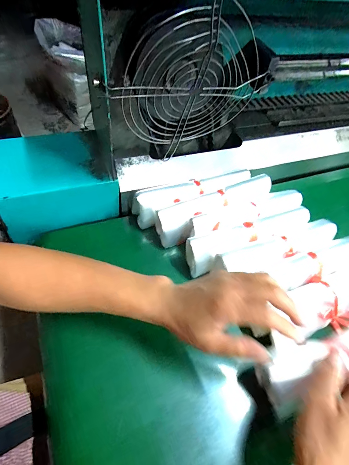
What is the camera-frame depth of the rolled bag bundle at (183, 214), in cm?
44.1
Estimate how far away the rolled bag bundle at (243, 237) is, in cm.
41.5
